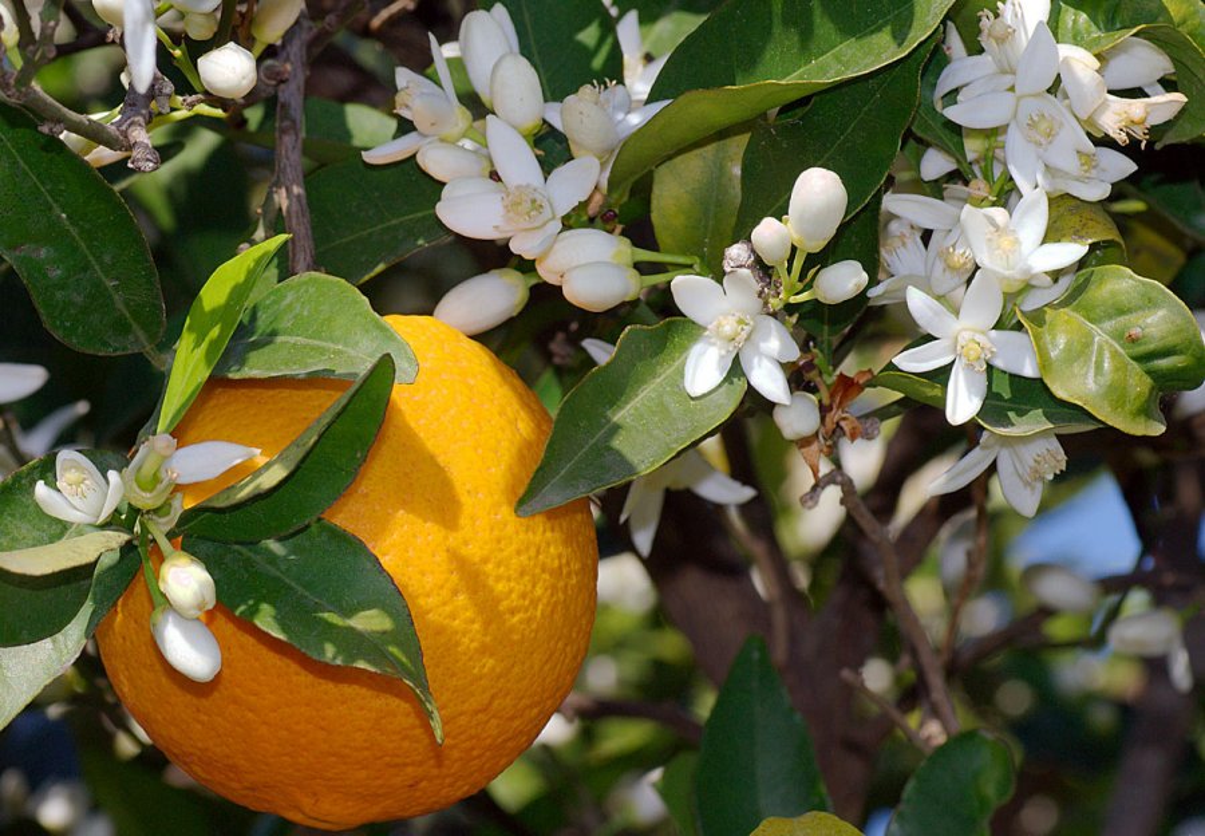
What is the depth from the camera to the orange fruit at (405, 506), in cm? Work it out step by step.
Edges: (385, 318), (385, 822)
Real size parallel to the image plane ≈ 8.3 cm
Size in pixels = 822 − 318 = 504 px
Focal length ≈ 3770 px
Depth = focal length × real size / size in pixels = 3770 × 8.3 / 504 = 62.1 cm
